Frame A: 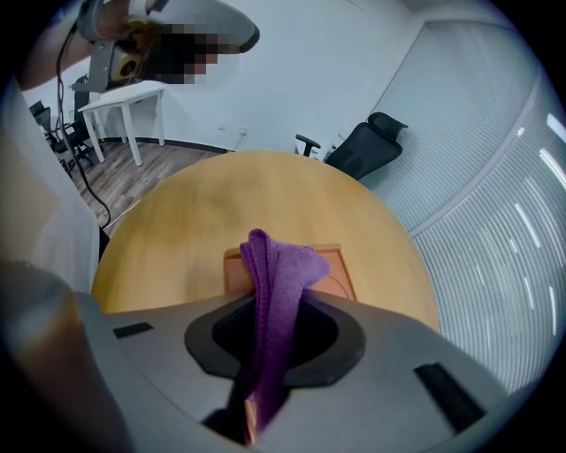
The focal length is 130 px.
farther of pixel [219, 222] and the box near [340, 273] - pixel [219, 222]
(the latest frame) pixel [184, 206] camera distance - 203 mm
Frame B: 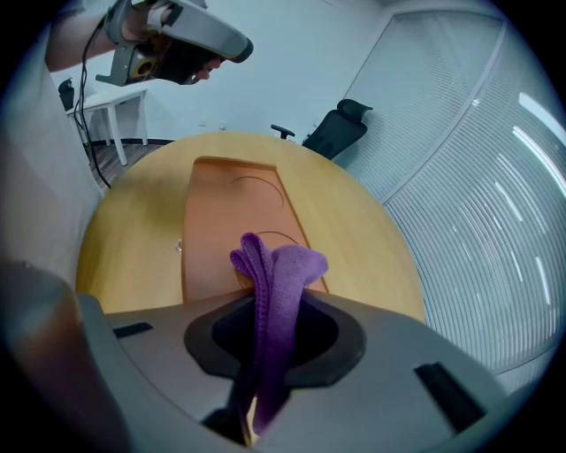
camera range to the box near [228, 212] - 157 mm
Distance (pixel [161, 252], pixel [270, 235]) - 160 mm
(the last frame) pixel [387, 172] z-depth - 716 mm
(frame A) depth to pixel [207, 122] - 1233 mm
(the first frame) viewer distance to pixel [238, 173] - 303 mm
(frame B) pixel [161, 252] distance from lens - 149 mm
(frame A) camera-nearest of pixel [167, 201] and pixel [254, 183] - pixel [167, 201]
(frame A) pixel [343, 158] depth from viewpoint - 1020 mm
